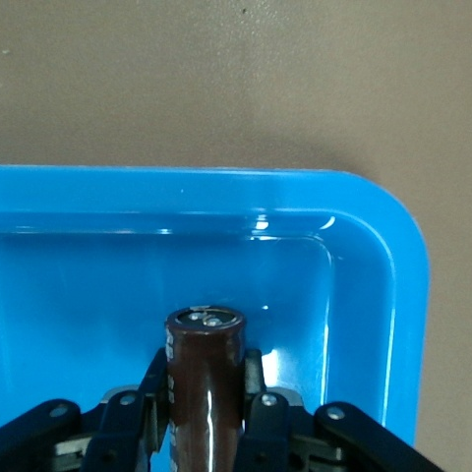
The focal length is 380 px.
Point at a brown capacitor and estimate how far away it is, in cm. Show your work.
Pixel: (205, 378)
Edges: (168, 388), (244, 388)
Apparent size = 244 - 168 = 76 px
True size: about 2.6 cm
Depth = focal length * true size / apparent size = 380 * 2.6 / 76 = 13.0 cm
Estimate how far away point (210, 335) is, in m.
0.124
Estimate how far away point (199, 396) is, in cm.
12.6
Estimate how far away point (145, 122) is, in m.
0.145
